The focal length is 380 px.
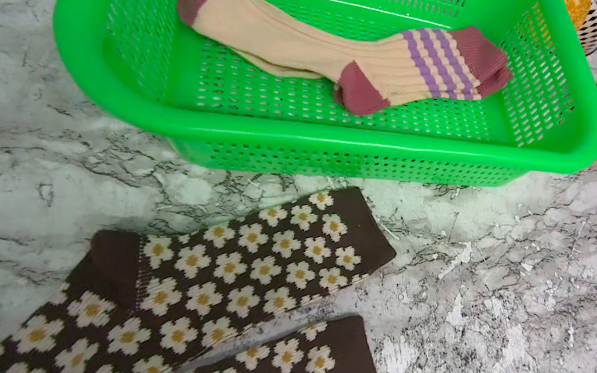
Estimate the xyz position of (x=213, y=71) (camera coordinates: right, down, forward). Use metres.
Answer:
(-0.063, -0.086, 0.350)

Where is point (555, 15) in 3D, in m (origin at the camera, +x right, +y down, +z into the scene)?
(0.241, -0.155, 0.322)

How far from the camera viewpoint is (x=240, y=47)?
1.100 feet

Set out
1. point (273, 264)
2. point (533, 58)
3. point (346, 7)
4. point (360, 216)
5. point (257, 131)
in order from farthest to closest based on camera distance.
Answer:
1. point (346, 7)
2. point (533, 58)
3. point (360, 216)
4. point (273, 264)
5. point (257, 131)

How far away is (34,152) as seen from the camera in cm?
30.8

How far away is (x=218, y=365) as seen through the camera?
0.813ft

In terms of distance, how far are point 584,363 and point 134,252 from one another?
1.152 feet

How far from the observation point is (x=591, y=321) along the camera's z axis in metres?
0.28

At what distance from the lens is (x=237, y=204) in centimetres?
30.5

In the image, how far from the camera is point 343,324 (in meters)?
0.27

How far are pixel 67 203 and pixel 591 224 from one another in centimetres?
44.6

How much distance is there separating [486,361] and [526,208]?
0.15m

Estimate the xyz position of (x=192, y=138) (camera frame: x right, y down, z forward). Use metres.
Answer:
(-0.051, -0.022, 0.222)

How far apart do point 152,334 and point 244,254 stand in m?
0.07

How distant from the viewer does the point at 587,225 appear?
0.33m

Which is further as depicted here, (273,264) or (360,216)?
(360,216)

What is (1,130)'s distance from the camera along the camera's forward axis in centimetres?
31.3

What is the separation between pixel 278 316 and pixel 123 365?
0.09 meters

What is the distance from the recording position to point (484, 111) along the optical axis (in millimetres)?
376

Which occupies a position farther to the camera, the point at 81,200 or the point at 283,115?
the point at 283,115

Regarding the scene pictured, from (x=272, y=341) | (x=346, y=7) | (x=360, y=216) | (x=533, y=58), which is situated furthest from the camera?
(x=346, y=7)

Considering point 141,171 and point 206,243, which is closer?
point 206,243

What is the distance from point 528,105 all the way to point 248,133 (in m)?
0.28
